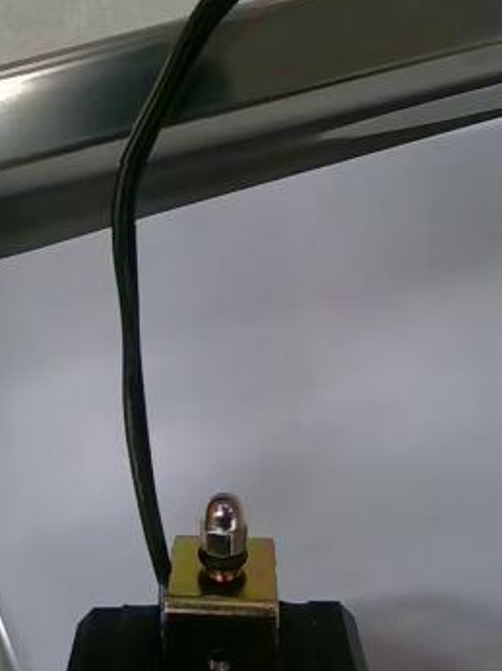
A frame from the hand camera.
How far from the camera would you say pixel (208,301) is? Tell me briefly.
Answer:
The range from the camera to pixel (208,301) is 127 millimeters.
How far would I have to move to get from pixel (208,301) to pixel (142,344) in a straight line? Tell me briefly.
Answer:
In the real scene, pixel (208,301) and pixel (142,344) are separated by 13 millimeters, point to point.
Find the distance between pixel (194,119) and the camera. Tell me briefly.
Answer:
Along the camera's viewing axis, pixel (194,119) is 93 millimeters out.
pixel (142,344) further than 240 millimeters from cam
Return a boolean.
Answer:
false
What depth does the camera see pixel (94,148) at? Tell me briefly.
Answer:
Pixel (94,148) is at a depth of 94 millimeters.
